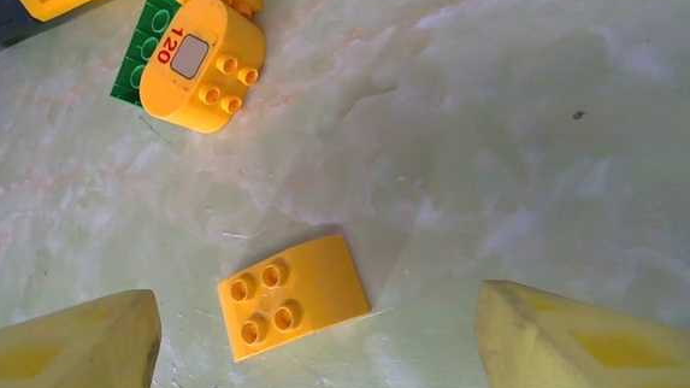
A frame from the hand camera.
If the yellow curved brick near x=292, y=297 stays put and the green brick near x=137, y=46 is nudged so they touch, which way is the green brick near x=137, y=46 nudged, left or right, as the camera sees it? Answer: right
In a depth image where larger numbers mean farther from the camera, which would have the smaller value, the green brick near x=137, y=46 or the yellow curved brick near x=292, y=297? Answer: the yellow curved brick
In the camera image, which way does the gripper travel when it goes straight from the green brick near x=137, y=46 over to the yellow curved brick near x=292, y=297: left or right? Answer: right
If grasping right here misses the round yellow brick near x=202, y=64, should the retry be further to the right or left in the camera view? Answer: left
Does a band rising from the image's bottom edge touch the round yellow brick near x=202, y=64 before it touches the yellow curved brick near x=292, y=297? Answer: no
